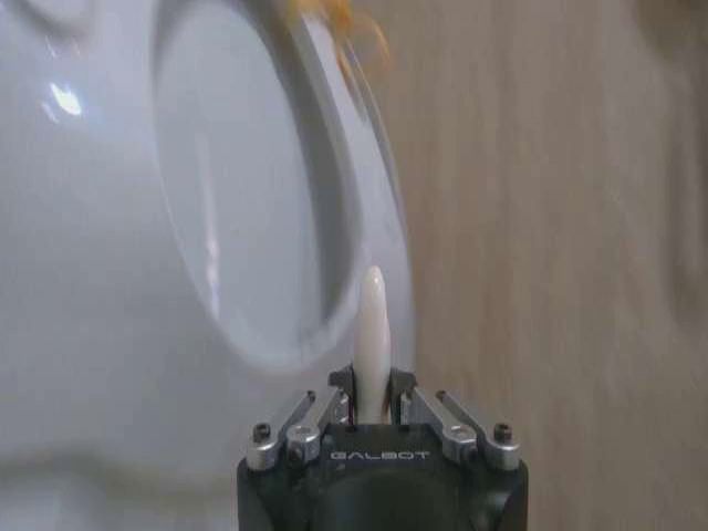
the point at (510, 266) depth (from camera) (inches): 25.3
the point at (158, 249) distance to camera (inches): 7.6
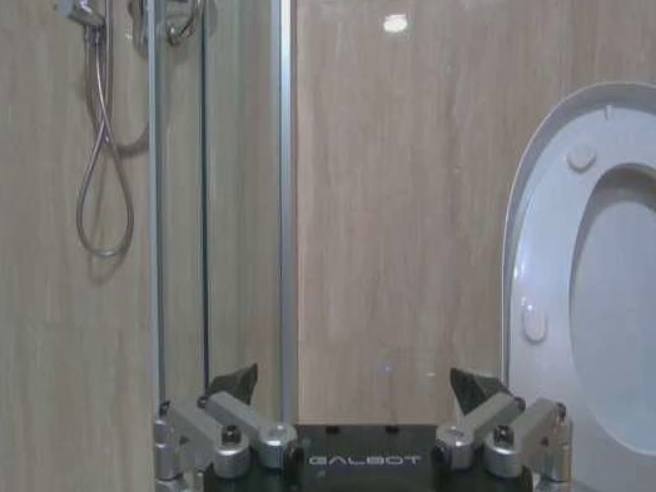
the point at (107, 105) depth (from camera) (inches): 40.4
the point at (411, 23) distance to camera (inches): 36.2
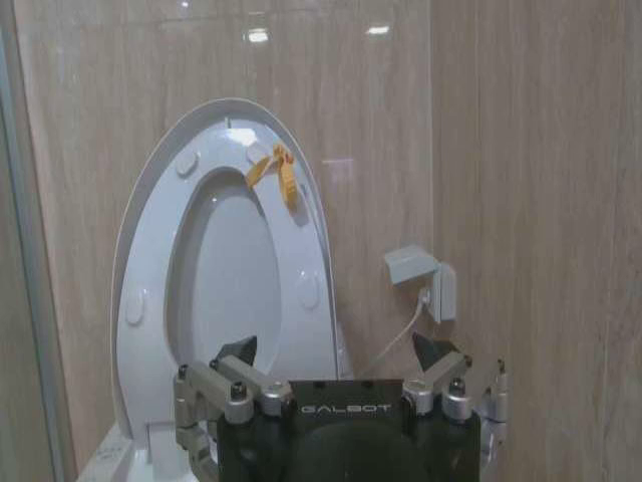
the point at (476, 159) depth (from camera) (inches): 25.8
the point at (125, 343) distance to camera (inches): 21.2
